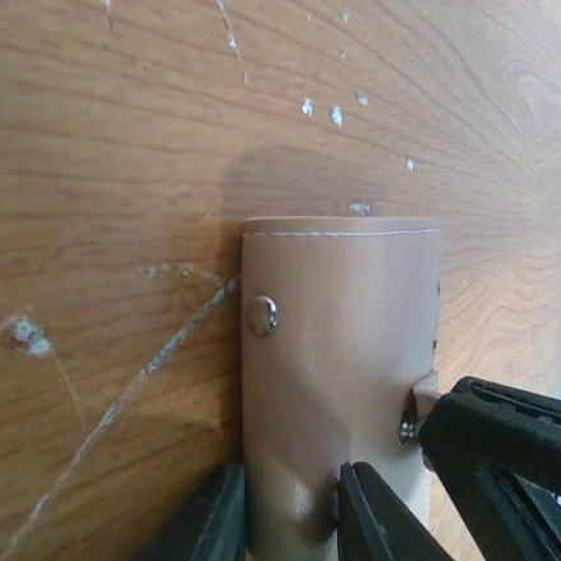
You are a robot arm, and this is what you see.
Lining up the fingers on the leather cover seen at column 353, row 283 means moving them 0.011 metres right and 0.039 metres up.
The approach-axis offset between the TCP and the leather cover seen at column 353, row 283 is 0.011 metres.
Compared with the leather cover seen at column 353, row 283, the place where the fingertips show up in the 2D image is lower.
